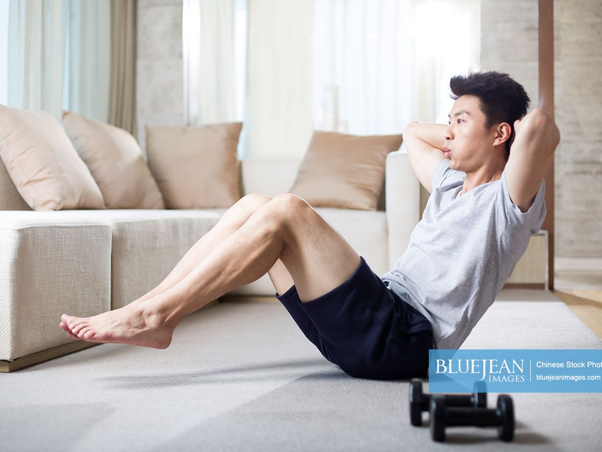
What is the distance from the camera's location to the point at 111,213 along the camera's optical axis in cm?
239

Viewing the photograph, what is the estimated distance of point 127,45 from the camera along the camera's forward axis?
4.41 meters

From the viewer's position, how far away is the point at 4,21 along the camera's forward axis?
3.24 metres

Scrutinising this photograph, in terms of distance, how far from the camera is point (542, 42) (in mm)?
3463

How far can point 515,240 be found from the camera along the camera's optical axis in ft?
4.45

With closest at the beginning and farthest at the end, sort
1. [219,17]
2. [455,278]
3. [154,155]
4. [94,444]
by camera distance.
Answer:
[94,444]
[455,278]
[154,155]
[219,17]

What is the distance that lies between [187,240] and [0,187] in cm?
81

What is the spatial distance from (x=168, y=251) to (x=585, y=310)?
1830mm

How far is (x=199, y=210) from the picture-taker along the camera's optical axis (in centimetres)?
323

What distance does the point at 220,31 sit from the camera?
468cm

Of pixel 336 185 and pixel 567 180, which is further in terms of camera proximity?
pixel 567 180

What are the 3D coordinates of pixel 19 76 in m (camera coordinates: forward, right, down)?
(3.33, -1.53, -0.81)

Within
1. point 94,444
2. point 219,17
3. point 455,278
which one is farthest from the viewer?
point 219,17

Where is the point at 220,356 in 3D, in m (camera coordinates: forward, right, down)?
(1.82, -0.24, 0.39)

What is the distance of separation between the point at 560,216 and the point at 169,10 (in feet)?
12.1

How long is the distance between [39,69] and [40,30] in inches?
8.7

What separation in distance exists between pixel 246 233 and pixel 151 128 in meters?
2.54

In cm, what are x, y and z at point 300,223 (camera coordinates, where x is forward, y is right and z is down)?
(140, 0, 0)

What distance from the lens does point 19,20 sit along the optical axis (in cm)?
333

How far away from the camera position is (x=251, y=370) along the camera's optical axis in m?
1.65

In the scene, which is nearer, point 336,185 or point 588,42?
point 336,185

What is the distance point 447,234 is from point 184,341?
103cm
